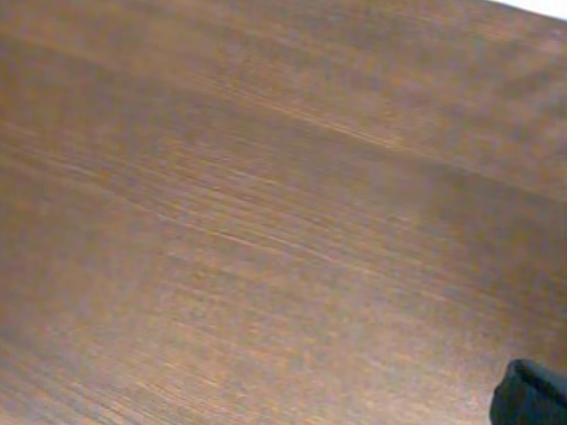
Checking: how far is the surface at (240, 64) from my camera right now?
Looks like 46.2 centimeters.

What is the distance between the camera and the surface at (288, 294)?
Approximately 43.1 centimeters.

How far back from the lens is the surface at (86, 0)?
Somewhere near 46.3 centimeters.

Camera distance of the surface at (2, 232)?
42.2 centimeters, roughly.

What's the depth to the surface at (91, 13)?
Approximately 46.1 centimeters.

